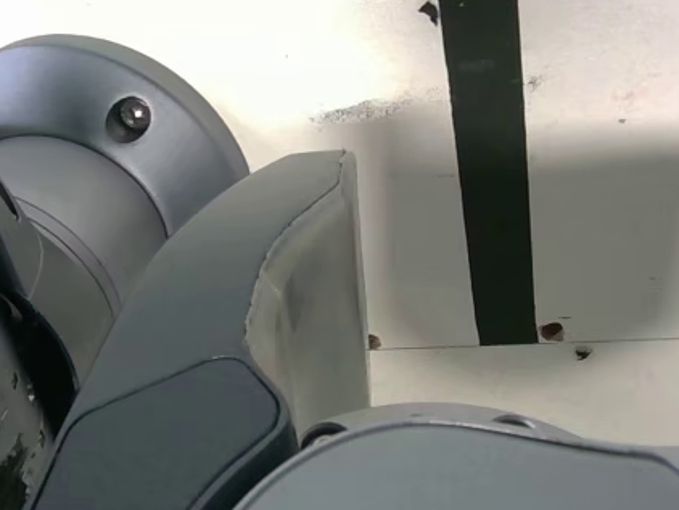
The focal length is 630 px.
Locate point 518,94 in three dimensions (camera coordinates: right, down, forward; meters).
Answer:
(0.050, -0.045, 0.171)

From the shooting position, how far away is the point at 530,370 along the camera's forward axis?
0.747 ft

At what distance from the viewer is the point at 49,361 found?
0.141 meters

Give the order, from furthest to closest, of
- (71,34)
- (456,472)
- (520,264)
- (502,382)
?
(502,382) > (520,264) > (71,34) > (456,472)

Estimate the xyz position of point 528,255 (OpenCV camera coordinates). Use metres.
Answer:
(0.060, 0.000, 0.200)

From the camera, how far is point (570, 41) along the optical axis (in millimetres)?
160

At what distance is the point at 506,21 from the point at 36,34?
0.442 feet

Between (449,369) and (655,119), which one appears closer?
(655,119)

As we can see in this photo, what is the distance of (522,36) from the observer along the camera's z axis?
0.162 m

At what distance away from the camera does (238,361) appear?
0.075 m

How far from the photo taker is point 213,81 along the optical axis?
7.15 inches

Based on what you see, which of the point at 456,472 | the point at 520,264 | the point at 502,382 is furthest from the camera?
the point at 502,382

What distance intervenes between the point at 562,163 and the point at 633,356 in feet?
0.263

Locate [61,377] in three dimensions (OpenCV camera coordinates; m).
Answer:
(-0.062, 0.027, 0.143)

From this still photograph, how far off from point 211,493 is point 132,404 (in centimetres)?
1.6

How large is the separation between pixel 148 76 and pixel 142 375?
0.402ft

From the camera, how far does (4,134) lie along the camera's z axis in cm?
17.1

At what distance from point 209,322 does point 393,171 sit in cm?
11.9

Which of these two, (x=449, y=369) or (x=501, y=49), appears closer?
(x=501, y=49)

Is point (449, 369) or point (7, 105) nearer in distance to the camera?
point (7, 105)

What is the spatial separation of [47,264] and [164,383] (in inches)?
3.19

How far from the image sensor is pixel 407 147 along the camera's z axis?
18.5 centimetres

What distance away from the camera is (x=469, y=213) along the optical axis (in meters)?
0.195
